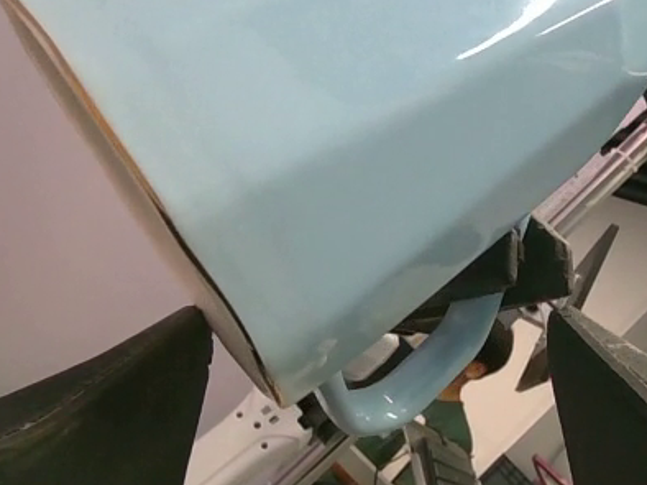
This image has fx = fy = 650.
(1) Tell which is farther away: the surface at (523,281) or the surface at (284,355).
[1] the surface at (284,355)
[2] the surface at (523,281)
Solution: [2] the surface at (523,281)
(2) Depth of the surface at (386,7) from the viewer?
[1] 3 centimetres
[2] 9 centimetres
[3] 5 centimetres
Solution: [2] 9 centimetres
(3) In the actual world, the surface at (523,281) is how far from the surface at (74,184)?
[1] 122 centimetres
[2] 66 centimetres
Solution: [2] 66 centimetres
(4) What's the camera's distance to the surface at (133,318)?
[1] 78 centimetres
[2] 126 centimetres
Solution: [1] 78 centimetres
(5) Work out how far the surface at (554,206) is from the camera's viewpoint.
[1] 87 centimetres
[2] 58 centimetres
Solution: [1] 87 centimetres
